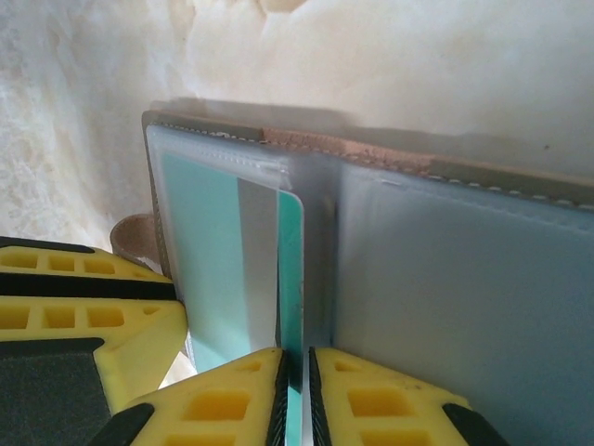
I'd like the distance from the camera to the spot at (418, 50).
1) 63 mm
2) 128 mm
1
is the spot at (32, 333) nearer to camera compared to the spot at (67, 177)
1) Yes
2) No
1
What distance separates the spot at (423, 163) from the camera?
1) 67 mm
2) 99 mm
1
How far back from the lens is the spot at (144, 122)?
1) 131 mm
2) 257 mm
1
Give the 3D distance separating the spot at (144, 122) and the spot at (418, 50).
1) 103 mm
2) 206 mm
1
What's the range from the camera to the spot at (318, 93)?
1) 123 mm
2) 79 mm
2
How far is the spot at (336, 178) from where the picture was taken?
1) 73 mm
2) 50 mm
1
